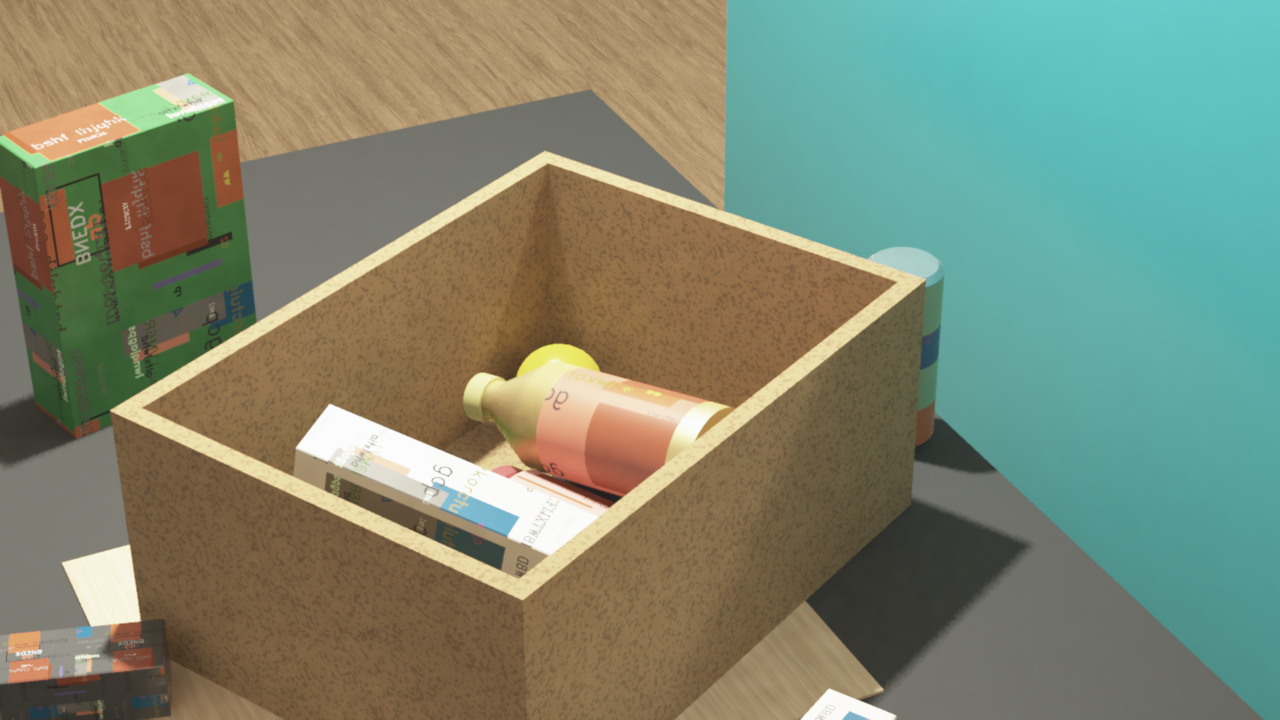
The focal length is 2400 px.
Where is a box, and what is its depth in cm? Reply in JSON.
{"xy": [126, 244], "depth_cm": 161.3}
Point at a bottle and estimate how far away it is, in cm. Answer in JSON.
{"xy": [590, 423], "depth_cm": 142.5}
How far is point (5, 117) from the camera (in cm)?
362.8
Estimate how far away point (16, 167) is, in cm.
156.3
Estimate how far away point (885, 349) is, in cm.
147.3
